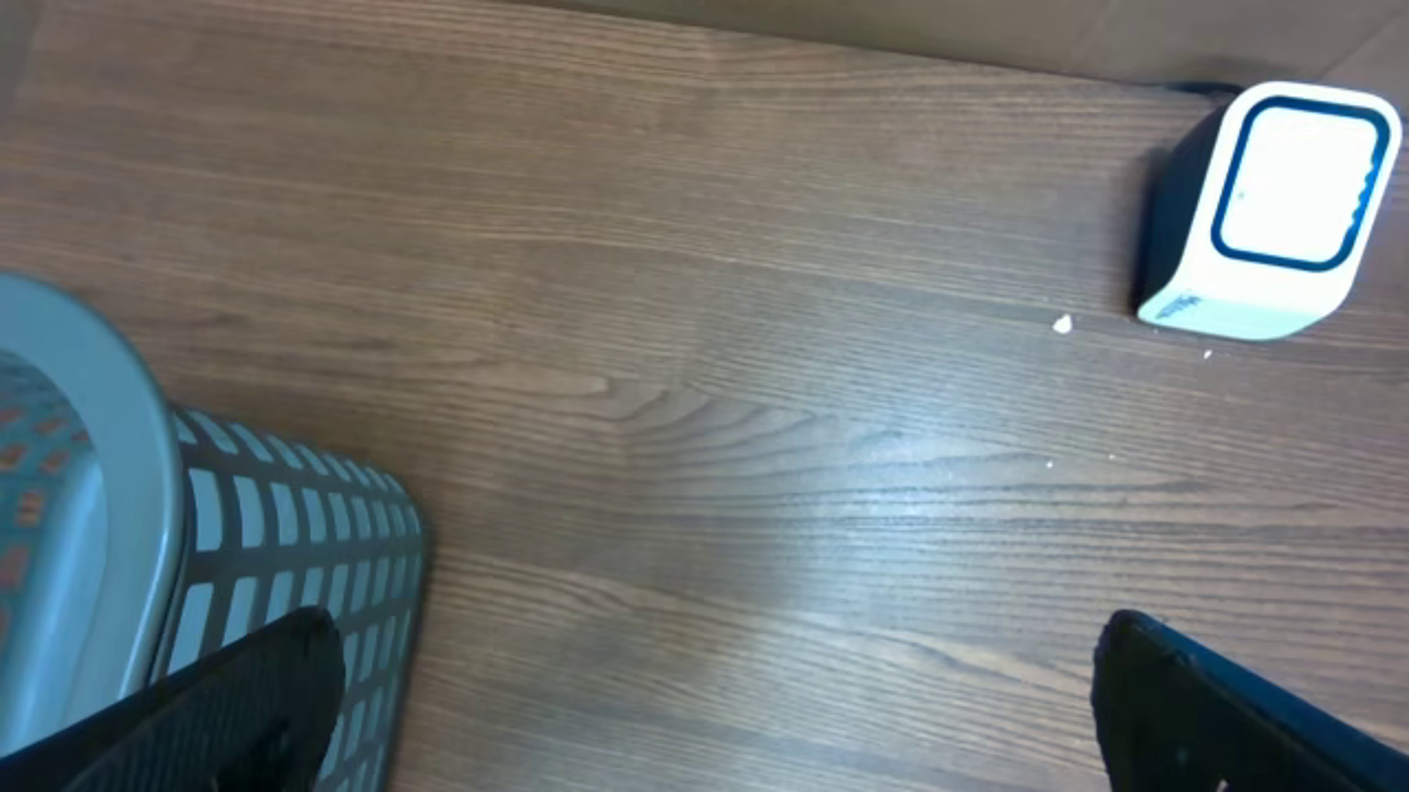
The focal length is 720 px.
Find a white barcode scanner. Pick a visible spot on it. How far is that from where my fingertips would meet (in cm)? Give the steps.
Where the fingertips would meet: pixel (701, 650), depth ≈ 9.5 cm
White barcode scanner: pixel (1269, 190), depth ≈ 37.9 cm
Ahead = object depth − fingertip depth = 37.9 − 9.5 = 28.4 cm
Right of the fingertips ≈ 30.1 cm
Down from the fingertips ≈ -14.5 cm
Total distance = √(ahead² + right² + down²) = √(28.4² + 30.1² + (-14.5)²) = 43.8 cm
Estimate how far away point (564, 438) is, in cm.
45.6
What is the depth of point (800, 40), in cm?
49.1
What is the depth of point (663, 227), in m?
0.47
